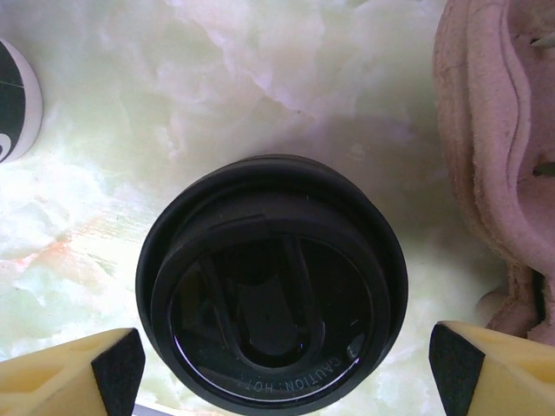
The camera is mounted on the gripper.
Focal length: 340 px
What distance is pixel (489, 297) from the camera at (cm)? 15.0 cm
Could you check if the round black lid at (270, 281) is closer to the camera than 4 cm? Reply YES or NO. NO
Which is further into the scene, pixel (96, 347) or pixel (63, 284)? pixel (63, 284)
Looking at this photo, what's the depth of pixel (35, 29) (cm)? 14.6 cm
In terms of depth, which comes first from the camera: pixel (381, 124) or pixel (216, 230)? pixel (216, 230)
Compute the depth of pixel (347, 377) in camera coordinates. Measure in cm. 10.4 cm
Compute the norm of the vector from pixel (216, 230) to the round black lid at (270, 281). Measure in cm. 2.1 cm
